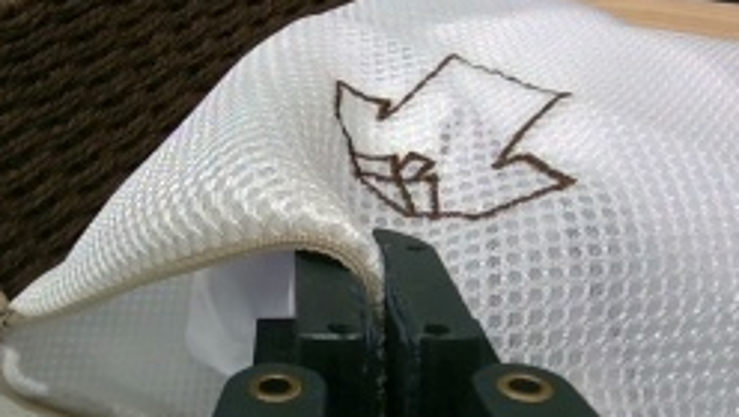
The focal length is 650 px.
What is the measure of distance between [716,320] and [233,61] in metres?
0.269

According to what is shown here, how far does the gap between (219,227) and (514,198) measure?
0.206ft

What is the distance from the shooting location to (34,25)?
241 mm

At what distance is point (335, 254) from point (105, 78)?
0.722ft

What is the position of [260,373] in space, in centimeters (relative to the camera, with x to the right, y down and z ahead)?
(-1.2, 1.9, 7.1)

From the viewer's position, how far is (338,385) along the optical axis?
79 millimetres

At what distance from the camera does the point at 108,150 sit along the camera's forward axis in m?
0.287

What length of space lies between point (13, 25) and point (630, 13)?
0.370 meters

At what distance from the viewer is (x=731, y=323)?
0.439ft

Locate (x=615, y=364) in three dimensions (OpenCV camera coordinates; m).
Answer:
(0.046, 0.030, 0.127)

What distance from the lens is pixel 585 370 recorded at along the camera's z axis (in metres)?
0.125

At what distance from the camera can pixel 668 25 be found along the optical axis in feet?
1.404

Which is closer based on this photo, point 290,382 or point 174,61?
point 290,382

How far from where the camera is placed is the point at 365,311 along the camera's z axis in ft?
0.284

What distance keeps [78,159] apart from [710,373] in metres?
0.248

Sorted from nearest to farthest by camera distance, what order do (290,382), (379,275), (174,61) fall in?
(290,382), (379,275), (174,61)

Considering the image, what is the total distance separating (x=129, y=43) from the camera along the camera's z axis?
281 mm

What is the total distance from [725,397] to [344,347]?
0.304ft

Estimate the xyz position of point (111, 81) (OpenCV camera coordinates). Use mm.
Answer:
(-114, -56, 279)

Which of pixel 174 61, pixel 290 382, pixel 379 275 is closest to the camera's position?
pixel 290 382

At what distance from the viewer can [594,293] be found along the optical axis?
0.127 metres

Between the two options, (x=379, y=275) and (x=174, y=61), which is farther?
(x=174, y=61)
